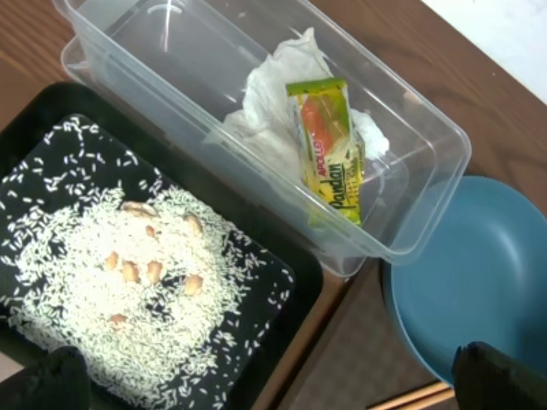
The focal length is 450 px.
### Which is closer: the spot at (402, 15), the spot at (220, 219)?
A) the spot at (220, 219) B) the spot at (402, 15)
A) the spot at (220, 219)

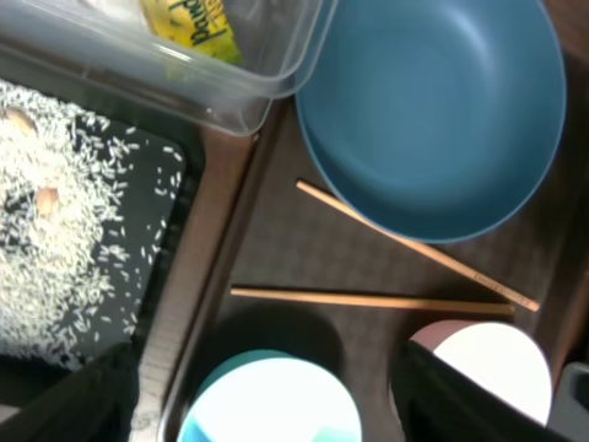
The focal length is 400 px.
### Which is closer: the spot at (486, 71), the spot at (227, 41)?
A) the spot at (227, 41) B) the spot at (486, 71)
A) the spot at (227, 41)

